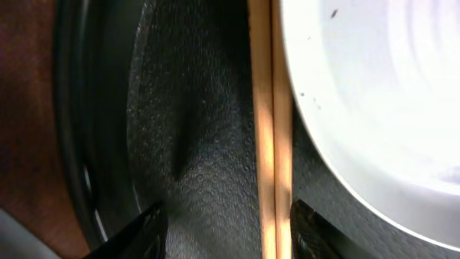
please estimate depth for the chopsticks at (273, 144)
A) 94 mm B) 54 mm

A) 94 mm

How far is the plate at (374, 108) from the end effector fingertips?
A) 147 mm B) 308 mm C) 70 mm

C) 70 mm

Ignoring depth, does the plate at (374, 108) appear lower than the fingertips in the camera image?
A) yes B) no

B) no

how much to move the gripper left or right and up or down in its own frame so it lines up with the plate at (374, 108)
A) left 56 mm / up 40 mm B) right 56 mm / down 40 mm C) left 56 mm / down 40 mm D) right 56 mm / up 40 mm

D) right 56 mm / up 40 mm

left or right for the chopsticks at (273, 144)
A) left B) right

B) right

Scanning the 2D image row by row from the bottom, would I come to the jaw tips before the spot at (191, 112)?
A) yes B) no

A) yes

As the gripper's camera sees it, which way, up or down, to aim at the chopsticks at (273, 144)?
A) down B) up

B) up

